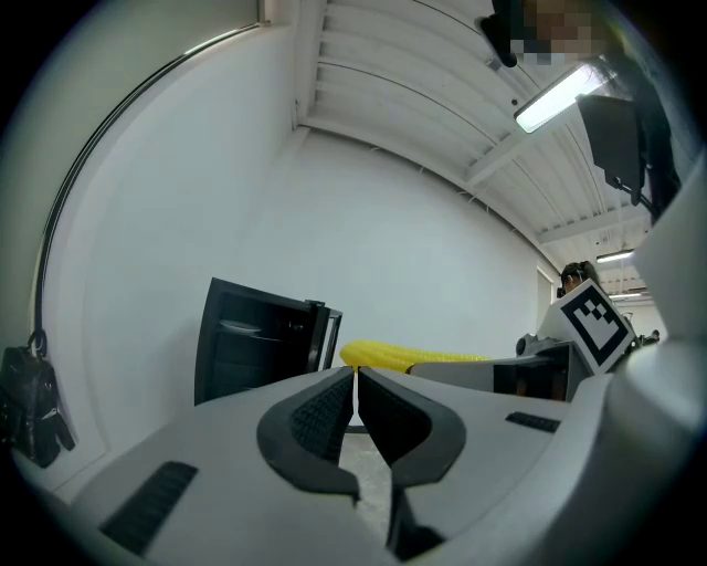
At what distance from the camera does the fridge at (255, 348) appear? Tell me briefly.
0.74 m or so.
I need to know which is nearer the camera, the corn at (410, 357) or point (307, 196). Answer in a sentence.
That's the corn at (410, 357).
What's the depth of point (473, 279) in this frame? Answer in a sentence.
I'd say 1.60 m.
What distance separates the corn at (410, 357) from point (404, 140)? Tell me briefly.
Estimated: 2.12 m.
